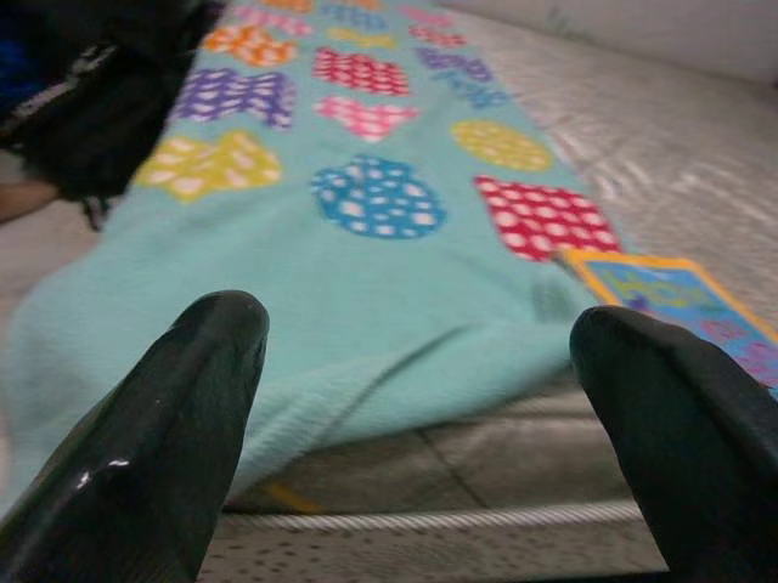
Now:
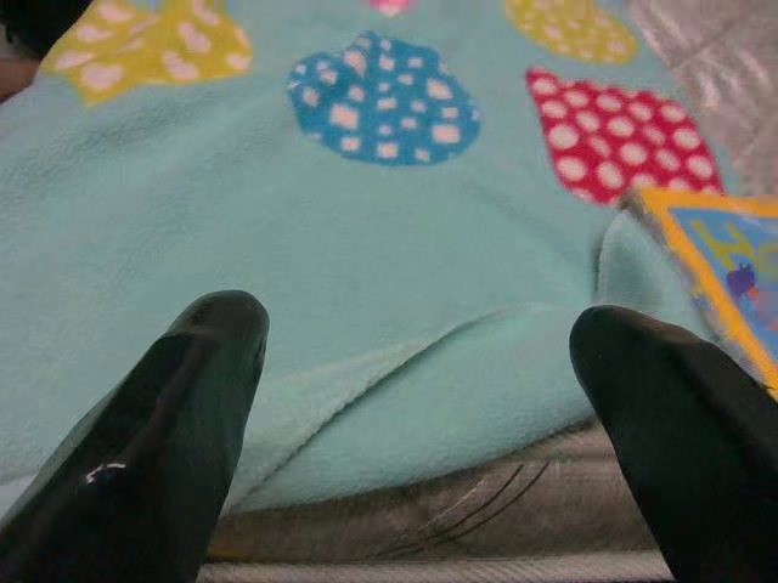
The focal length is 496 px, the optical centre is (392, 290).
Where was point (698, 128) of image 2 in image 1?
[601, 212]
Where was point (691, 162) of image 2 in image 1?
[597, 234]
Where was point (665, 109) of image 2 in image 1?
[576, 200]
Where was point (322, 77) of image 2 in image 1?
[335, 183]
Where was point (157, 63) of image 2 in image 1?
[222, 176]
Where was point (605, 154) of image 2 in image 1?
[536, 230]
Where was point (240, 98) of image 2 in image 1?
[279, 198]
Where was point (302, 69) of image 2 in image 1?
[318, 179]
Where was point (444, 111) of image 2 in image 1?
[420, 204]
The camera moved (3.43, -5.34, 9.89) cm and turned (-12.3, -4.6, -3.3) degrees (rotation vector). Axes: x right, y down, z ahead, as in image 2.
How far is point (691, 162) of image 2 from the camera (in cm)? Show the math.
Same point in image 1: (597, 234)
Lens distortion: small
With the camera's turn undone = (597, 234) rotated by (12.3, 4.6, 3.3) degrees = (663, 132)
Disparity in y = 132 − 162 = -30 px
Pixels from centre = 132 − 290 = -158 px
Depth = (focal length × move down − pixels from centre × move ahead) ÷ disparity = (496 × (-5.34) − (-158) × 9.89) ÷ (-30) = (-2648.64 − (-1562.62)) ÷ (-30) = -1086.02 ÷ (-30) = 36.2 cm
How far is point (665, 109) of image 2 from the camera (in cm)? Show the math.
Same point in image 1: (576, 200)
Lens distortion: small
With the camera's turn undone = (576, 200) rotated by (12.3, 4.6, 3.3) degrees = (645, 92)
Disparity in x = 645 − 665 = -20 px
Pixels from centre = 645 − 392 = 253 px
Depth = (focal length × move right − pixels from centre × move ahead) ÷ disparity = (496 × 3.43 − 253 × 9.89) ÷ (-20) = (1701.28 − 2502.17) ÷ (-20) = -800.89 ÷ (-20) = 40.0 cm
